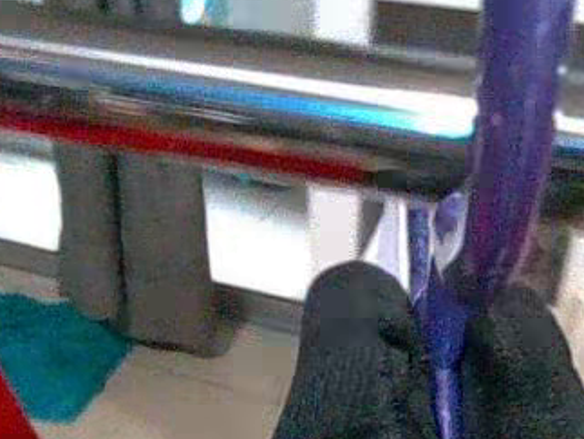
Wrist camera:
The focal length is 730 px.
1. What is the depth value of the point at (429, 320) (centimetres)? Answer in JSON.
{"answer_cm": 7.5}
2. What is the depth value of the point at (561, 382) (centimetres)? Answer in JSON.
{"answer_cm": 6.6}
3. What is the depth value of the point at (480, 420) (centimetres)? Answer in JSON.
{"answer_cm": 6.5}
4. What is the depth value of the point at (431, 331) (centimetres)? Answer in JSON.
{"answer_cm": 7.5}
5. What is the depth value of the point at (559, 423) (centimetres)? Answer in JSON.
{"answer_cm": 6.1}
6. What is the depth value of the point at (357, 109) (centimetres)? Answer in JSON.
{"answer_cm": 9.6}
